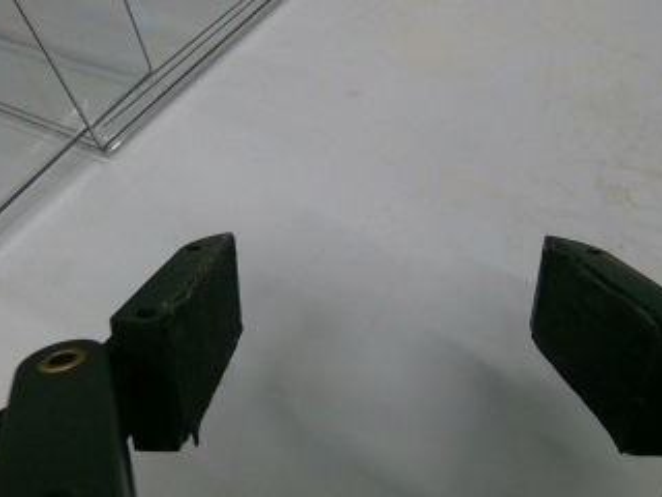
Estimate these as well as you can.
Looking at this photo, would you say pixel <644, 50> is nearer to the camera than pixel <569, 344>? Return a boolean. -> False
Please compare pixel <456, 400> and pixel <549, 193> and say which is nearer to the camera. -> pixel <456, 400>
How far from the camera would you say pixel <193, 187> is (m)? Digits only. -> 0.155
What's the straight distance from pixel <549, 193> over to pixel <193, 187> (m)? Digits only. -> 0.121
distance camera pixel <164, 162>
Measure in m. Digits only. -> 0.162
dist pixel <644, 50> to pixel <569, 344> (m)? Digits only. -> 0.188
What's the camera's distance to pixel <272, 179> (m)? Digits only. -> 0.157
